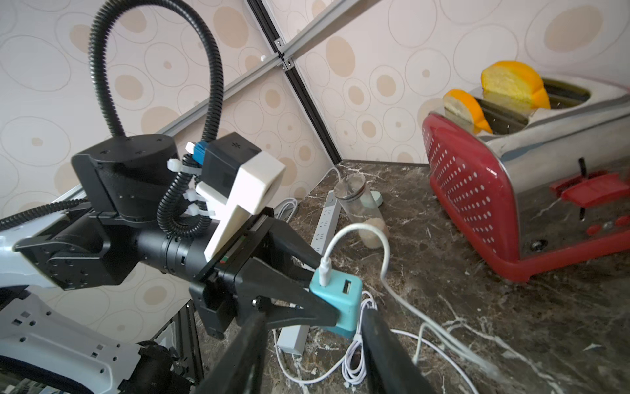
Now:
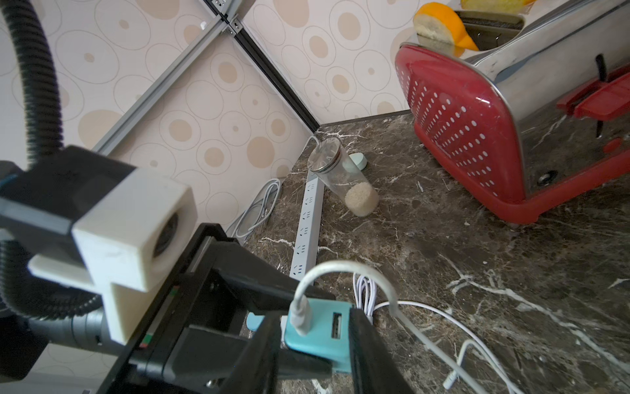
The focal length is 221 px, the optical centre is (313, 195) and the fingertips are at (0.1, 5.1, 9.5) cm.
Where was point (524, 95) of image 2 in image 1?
[523, 174]
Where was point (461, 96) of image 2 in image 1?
[475, 164]
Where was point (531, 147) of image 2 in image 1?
[530, 218]
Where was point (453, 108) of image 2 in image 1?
[467, 171]
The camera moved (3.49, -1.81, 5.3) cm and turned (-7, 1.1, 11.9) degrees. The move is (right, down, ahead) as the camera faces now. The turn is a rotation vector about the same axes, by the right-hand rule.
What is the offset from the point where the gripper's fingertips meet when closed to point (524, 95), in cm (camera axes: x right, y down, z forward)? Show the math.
Same point in image 1: (523, 174)
Lens distortion: small
Corrected for the turn = (523, 174) rotated by (7, -1.1, -11.9) degrees = (510, 104)
Shift in x = 510 − 524 = -14 px
Pixels from centre = 510 − 313 = 197 px
Depth = (focal length × move right − pixels from centre × move ahead) / shift = (221 × 3.49 − 197 × 5.3) / (-14) = (771.29 − 1044.1) / (-14) = -272.81 / (-14) = 19.5 cm
Right of the camera ≈ 18.7 cm
Down from the camera ≈ -8.3 cm
Offset = (right, down, depth) − fingertips = (18.7, -8.3, 19.5) − (0.1, 5.1, 9.5) = (18.6, -13.4, 10.0) cm
Would closing now pinch that exact spot? no
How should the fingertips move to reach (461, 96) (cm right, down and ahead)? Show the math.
Same point in image 1: (475, 164)
Lens distortion: small
Corrected for the turn = (475, 164) rotated by (7, -1.1, -11.9) degrees = (461, 103)
Shift in y = 103 − 96 = 7 px, too small to triangulate
Depth by eye ≈ 22.1 cm
Right of the camera ≈ 14.8 cm
Down from the camera ≈ -9.3 cm
Offset = (right, down, depth) − fingertips = (14.8, -9.3, 22.1) − (0.1, 5.1, 9.5) = (14.7, -14.4, 12.6) cm
Would closing now pinch that exact spot? no
